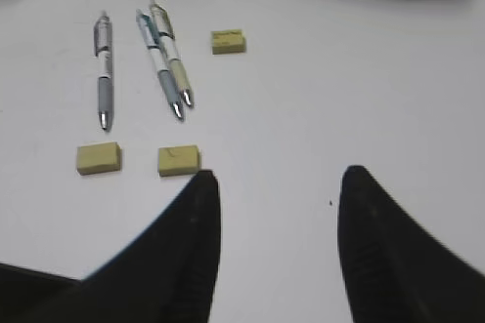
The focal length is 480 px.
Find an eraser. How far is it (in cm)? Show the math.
Pixel: (178, 161)
Opposite edges: (158, 163), (200, 158)
Size in the image = sqrt((200 - 158)^2 + (163 - 158)^2) = 42 px
True size ≈ 3.2 cm
Distance = focal length * true size / size in the image = 480 * 3.2 / 42 = 36.6 cm
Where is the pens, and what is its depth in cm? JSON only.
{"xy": [161, 63], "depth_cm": 44.0}
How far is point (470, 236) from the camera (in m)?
0.36
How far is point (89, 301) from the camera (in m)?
0.07
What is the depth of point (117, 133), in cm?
40.4
